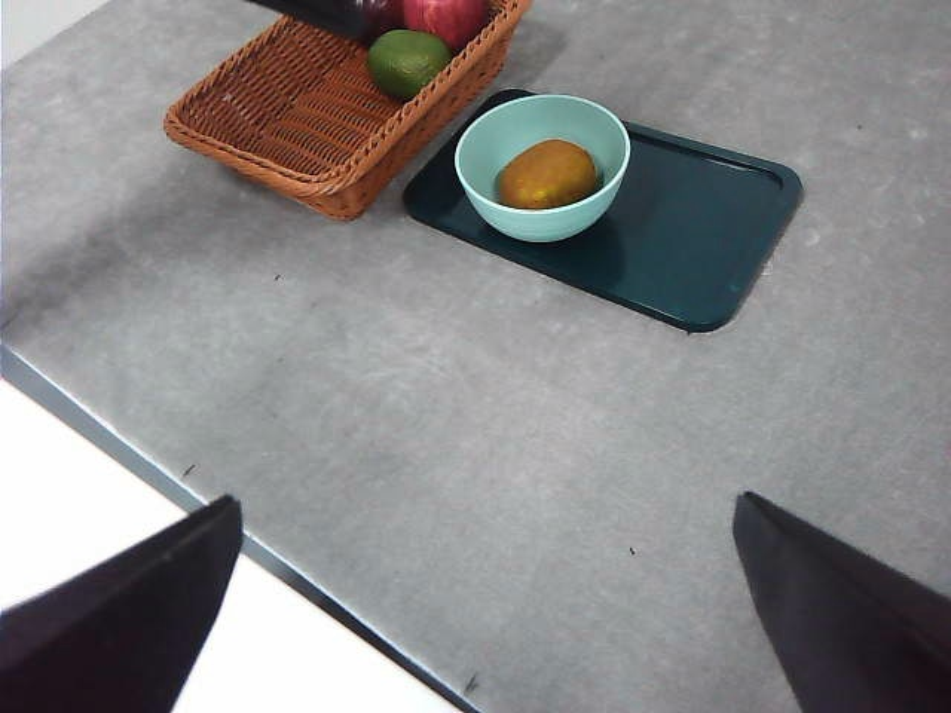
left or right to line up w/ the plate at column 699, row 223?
Confirmed: right.
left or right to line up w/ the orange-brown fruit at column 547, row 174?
Confirmed: right.
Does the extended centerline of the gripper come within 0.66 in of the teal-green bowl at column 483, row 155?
No
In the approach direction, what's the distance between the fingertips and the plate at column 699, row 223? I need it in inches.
14.8 in in the pointing direction.
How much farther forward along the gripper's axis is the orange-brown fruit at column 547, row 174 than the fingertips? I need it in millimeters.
I'd say 372 mm.
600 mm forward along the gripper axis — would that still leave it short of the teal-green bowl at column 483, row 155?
No
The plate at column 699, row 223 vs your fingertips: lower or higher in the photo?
The plate at column 699, row 223 is higher in the photo.
